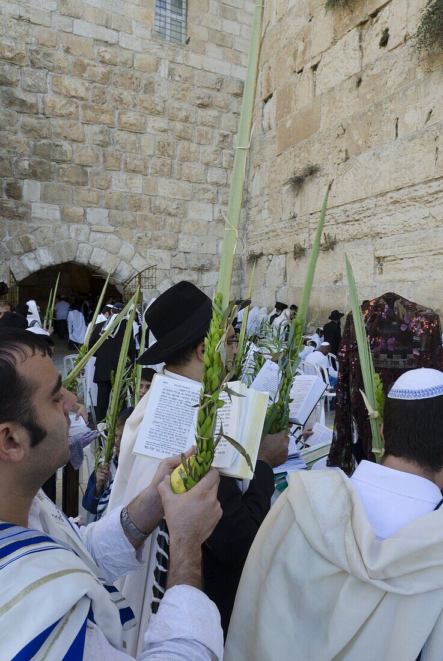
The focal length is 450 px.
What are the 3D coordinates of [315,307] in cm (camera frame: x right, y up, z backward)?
(170, 42, -808)

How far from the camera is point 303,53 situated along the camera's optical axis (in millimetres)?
8055

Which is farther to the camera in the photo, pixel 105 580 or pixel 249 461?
pixel 105 580

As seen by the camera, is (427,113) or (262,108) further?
(262,108)

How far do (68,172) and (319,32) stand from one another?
507 centimetres

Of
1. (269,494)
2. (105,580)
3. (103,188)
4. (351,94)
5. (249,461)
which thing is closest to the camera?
(249,461)

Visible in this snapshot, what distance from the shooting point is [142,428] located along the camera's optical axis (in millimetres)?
1082

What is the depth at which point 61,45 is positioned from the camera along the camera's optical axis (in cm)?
805

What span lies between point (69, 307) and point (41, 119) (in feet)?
24.3

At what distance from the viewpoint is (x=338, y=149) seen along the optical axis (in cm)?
738

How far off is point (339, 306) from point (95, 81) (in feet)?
20.1

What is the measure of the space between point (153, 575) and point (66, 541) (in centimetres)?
41

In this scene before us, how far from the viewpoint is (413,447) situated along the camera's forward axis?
1.14 meters

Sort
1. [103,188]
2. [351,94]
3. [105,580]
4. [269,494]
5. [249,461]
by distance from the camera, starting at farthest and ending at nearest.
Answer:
1. [103,188]
2. [351,94]
3. [269,494]
4. [105,580]
5. [249,461]

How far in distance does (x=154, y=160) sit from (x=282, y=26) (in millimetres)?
3511

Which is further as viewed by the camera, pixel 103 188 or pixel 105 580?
pixel 103 188

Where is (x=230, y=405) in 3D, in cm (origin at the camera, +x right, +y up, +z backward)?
(2, -17, -101)

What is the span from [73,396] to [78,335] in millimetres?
11012

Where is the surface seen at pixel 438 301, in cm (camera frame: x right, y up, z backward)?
(281, 38, -580)

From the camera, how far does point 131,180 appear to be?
886 centimetres

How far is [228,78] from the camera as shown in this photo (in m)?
9.36

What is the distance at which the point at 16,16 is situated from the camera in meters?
7.70

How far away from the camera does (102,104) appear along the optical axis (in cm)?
846
